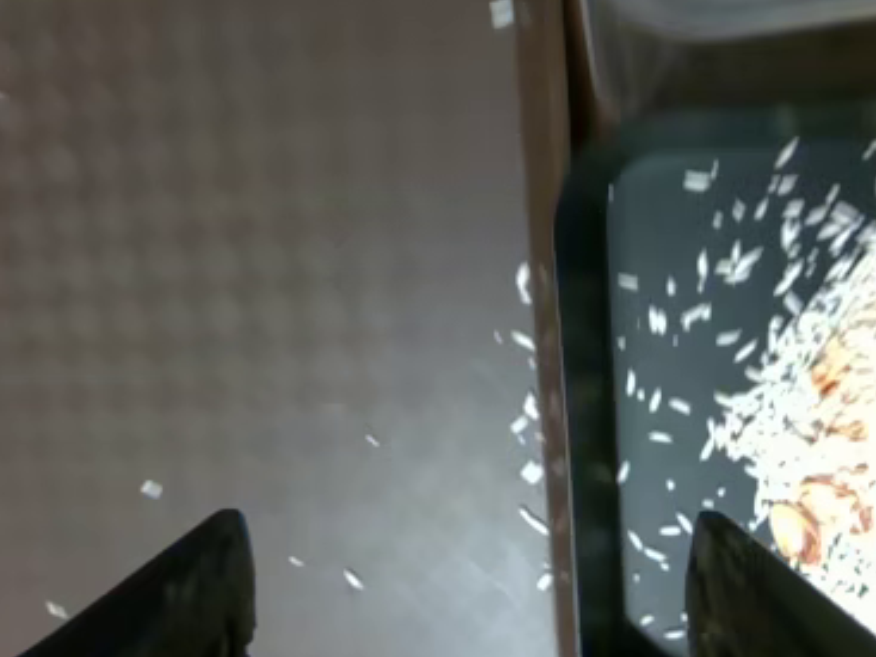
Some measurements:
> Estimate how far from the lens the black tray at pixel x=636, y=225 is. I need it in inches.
8.4 inches
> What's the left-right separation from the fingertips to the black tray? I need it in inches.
Right by 1.9 inches
